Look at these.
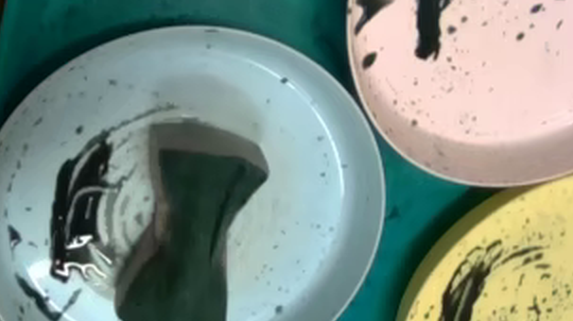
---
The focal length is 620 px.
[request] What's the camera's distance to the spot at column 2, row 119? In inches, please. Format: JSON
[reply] {"estimate_in": 9.4}
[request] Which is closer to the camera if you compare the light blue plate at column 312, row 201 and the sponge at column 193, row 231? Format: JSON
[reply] {"estimate": "sponge"}
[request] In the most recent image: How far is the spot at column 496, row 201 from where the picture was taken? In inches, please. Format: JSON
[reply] {"estimate_in": 13.3}
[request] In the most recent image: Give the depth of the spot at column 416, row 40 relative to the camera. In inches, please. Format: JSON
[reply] {"estimate_in": 11.3}
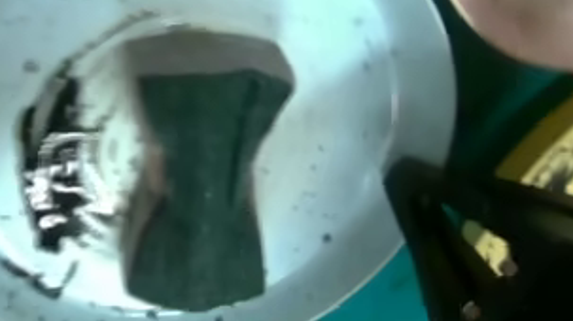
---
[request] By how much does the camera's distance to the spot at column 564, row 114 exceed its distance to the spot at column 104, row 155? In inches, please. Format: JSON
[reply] {"estimate_in": 2.2}
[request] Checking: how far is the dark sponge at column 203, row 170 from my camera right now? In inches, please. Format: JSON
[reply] {"estimate_in": 7.5}
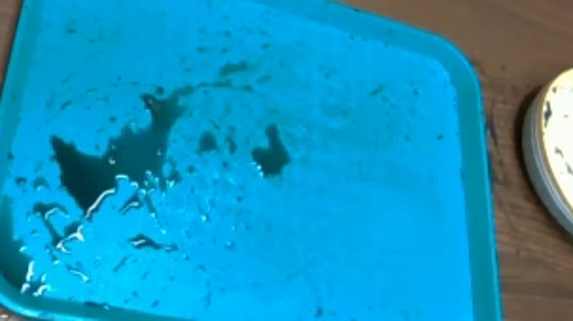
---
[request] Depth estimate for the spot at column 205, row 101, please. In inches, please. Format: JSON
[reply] {"estimate_in": 18.7}
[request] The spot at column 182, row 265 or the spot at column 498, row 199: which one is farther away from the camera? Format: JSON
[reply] {"estimate": "spot at column 498, row 199"}
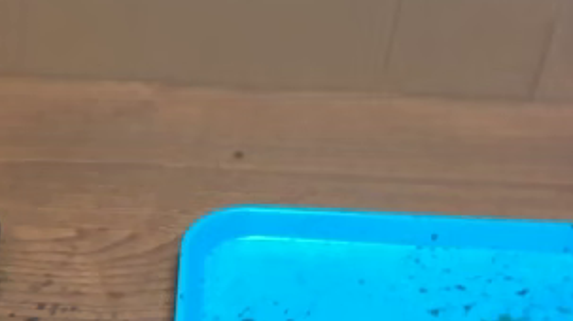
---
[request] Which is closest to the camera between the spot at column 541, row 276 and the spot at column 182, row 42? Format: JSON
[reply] {"estimate": "spot at column 541, row 276"}
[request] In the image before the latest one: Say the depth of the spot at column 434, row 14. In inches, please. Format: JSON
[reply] {"estimate_in": 25.1}
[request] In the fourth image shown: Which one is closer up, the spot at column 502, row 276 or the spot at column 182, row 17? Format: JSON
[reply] {"estimate": "spot at column 502, row 276"}
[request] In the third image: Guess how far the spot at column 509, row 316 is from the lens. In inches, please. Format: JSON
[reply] {"estimate_in": 22.0}
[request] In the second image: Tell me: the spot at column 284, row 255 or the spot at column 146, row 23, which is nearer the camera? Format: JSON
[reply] {"estimate": "spot at column 146, row 23"}
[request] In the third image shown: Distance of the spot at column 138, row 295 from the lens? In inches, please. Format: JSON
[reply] {"estimate_in": 15.8}
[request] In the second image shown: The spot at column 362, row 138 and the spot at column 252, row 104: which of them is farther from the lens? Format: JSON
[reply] {"estimate": "spot at column 362, row 138"}
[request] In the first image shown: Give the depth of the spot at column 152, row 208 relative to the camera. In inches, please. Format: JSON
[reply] {"estimate_in": 11.1}
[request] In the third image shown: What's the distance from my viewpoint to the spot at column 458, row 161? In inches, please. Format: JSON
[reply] {"estimate_in": 23.0}
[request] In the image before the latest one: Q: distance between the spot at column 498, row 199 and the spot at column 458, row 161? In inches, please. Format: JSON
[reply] {"estimate_in": 2.0}
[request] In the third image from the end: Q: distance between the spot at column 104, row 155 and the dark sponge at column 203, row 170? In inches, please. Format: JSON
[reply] {"estimate_in": 1.7}
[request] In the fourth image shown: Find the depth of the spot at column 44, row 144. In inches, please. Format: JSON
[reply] {"estimate_in": 18.6}
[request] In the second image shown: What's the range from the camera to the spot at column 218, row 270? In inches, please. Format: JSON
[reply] {"estimate_in": 8.3}
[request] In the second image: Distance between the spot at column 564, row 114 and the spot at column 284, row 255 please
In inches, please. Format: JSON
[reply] {"estimate_in": 4.8}
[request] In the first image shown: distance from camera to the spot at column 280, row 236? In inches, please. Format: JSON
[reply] {"estimate_in": 12.2}
